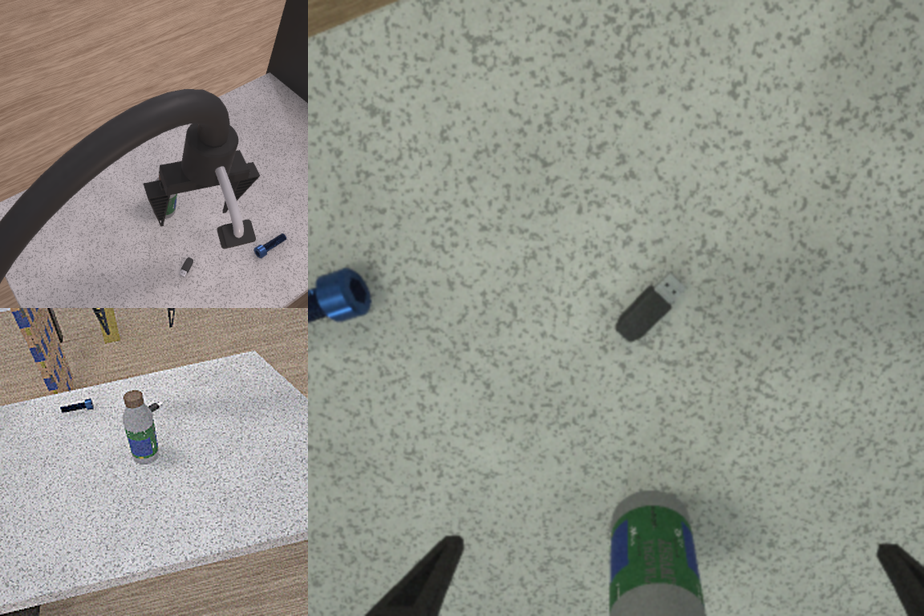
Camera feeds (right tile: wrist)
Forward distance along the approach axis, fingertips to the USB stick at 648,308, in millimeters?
Along the tool axis, the USB stick at 648,308 sits beyond the tool tip by 162 mm.

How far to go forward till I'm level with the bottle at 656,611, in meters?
Ignoring sideways offset, the bottle at 656,611 is ahead of the fingertips along the gripper's pointing direction by 0.082 m.

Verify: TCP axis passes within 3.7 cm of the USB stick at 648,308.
Yes.

